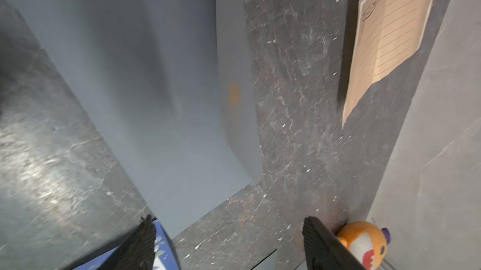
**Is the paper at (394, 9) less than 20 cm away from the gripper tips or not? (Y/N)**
N

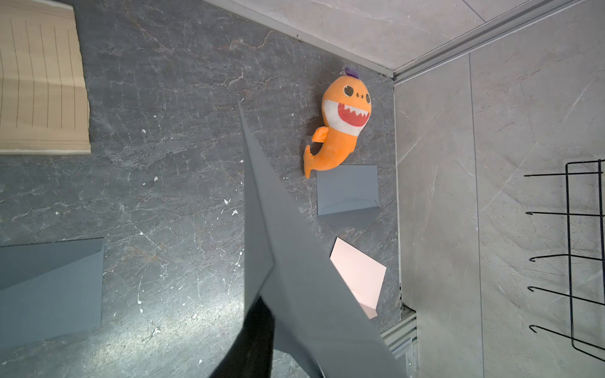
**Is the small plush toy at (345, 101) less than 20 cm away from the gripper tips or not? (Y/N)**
N

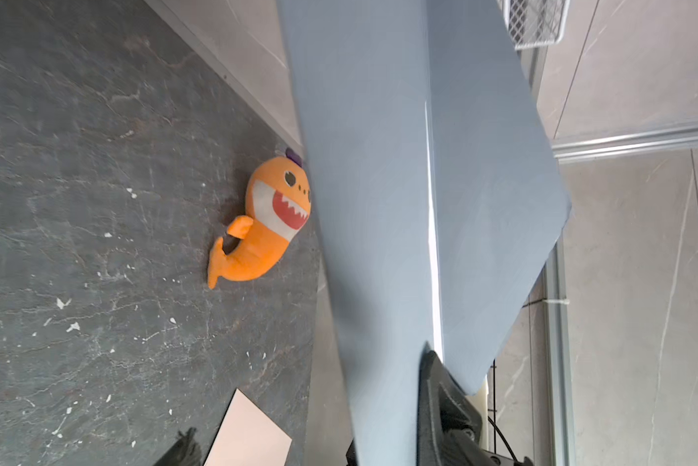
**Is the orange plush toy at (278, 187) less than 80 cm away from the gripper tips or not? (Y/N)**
Y

